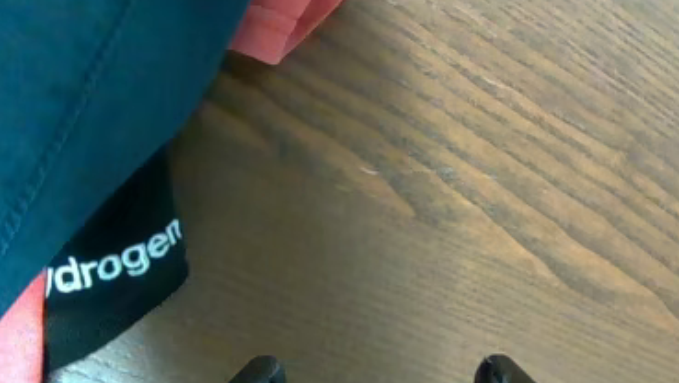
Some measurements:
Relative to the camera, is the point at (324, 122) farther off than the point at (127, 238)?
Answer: Yep.
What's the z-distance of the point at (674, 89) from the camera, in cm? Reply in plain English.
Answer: The point at (674, 89) has a depth from the camera of 28.8 centimeters.
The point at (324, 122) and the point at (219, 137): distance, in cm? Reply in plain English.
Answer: As the crow flies, the point at (324, 122) to the point at (219, 137) is 4.0 centimeters.
